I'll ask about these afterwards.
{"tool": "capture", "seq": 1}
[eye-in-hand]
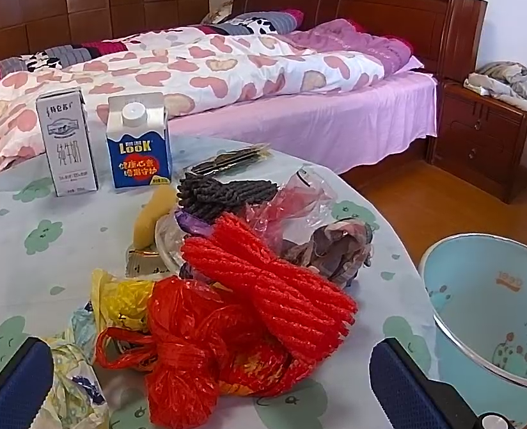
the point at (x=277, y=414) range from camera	21 cm
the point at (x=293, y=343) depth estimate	19 cm
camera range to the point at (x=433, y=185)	183 cm
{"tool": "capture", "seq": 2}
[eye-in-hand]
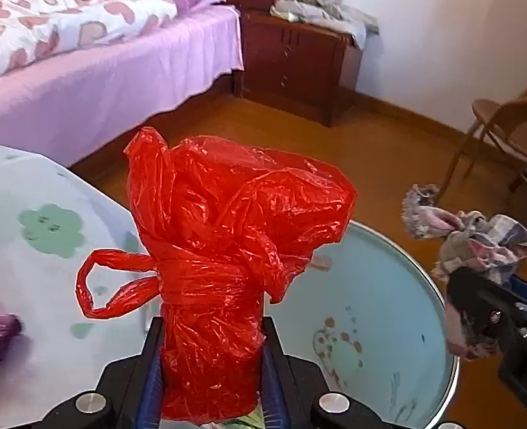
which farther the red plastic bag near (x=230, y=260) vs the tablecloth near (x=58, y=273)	the tablecloth
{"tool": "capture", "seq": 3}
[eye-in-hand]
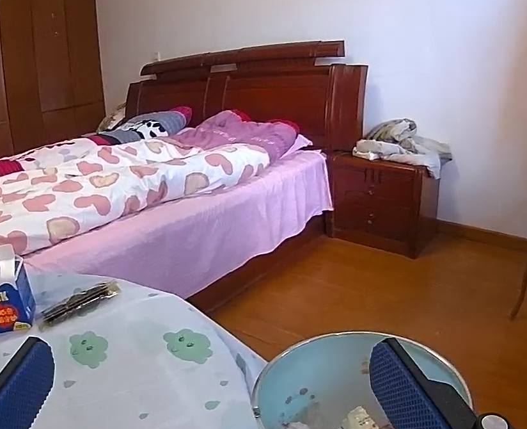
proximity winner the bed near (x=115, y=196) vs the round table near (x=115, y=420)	the round table
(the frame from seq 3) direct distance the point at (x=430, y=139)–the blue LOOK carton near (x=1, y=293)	216 cm
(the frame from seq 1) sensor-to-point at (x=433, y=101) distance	186 cm
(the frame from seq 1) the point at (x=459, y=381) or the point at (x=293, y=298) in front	the point at (x=293, y=298)
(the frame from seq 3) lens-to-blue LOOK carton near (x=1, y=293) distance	41 cm
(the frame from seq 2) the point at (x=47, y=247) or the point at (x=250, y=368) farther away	the point at (x=47, y=247)
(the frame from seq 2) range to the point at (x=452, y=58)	179 cm
